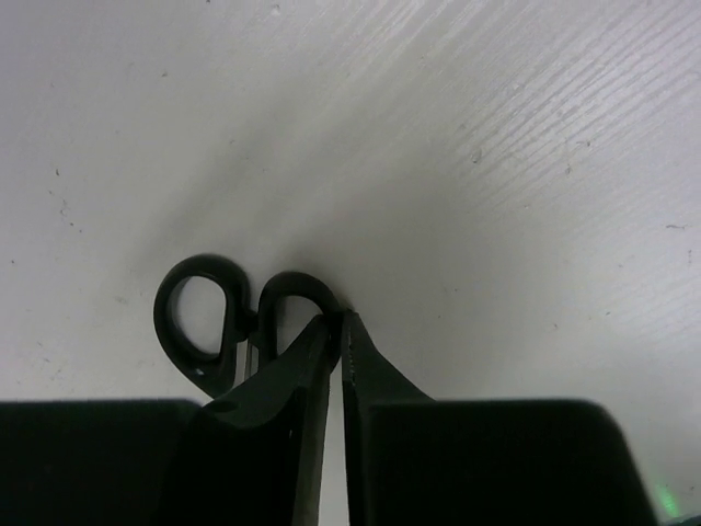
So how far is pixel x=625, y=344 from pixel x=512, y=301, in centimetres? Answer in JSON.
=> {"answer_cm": 4.7}
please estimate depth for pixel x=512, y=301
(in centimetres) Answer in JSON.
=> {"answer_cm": 14.5}
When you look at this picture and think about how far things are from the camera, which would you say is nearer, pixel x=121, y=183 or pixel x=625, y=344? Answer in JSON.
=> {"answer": "pixel x=121, y=183"}
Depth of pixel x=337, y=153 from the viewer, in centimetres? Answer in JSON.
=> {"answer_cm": 12.1}
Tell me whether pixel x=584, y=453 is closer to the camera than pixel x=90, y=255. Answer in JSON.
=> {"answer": true}
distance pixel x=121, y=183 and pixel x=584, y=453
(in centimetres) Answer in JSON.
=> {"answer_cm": 13.6}
